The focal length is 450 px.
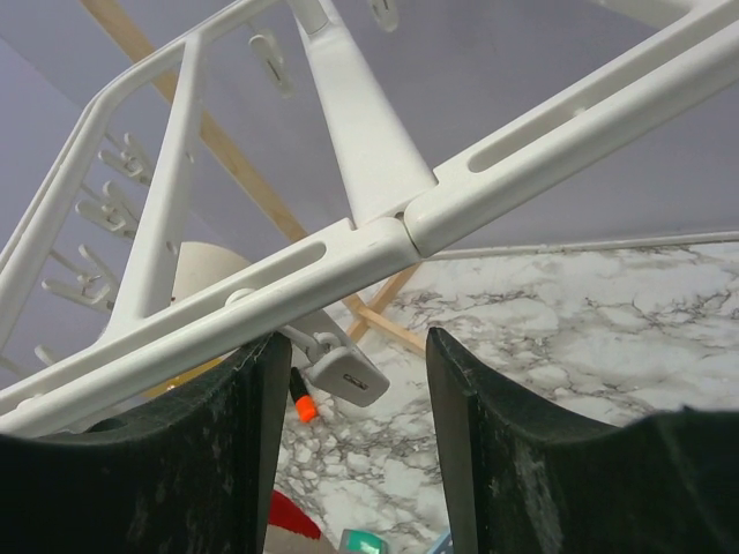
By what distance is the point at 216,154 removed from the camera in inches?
19.42

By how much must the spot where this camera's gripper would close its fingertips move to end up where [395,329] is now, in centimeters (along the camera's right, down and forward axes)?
(3.8, 5.0, 49.4)

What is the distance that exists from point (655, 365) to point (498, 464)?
20.48 inches

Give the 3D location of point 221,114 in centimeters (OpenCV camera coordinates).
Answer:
(-22.1, -24.1, 65.4)

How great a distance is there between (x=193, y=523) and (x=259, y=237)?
33.93 inches

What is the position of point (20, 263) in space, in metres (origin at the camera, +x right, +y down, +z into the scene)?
(-0.163, -0.008, 0.206)

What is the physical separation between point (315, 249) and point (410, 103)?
456mm

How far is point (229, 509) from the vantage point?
0.088 meters

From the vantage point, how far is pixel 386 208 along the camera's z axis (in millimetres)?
125

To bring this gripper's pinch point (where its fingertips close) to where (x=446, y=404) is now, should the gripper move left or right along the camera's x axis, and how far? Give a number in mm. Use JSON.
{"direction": "right", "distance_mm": 23}

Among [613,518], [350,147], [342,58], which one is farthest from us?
[342,58]

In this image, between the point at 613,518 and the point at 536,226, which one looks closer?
the point at 613,518

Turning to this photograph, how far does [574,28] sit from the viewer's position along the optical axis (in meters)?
0.415

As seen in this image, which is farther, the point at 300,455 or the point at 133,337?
the point at 300,455

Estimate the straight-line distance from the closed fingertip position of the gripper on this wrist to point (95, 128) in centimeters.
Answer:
26.2

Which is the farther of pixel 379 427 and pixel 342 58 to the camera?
pixel 379 427

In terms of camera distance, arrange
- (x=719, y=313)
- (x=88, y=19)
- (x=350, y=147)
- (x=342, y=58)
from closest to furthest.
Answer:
(x=350, y=147), (x=342, y=58), (x=719, y=313), (x=88, y=19)

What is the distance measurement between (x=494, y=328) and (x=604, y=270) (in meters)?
0.161

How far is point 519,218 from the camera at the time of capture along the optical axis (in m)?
0.645

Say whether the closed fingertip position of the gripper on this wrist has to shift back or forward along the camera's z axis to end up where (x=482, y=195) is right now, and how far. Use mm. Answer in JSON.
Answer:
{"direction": "back", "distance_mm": 37}

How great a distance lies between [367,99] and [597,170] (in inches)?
18.07

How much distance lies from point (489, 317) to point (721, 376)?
0.266m

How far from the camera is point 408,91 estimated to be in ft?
1.707

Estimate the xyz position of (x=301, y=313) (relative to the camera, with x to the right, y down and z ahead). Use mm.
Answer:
(-19, 9, 123)

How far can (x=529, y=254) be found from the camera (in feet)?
2.188

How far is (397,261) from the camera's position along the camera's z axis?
0.118 meters

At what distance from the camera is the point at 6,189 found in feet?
2.130
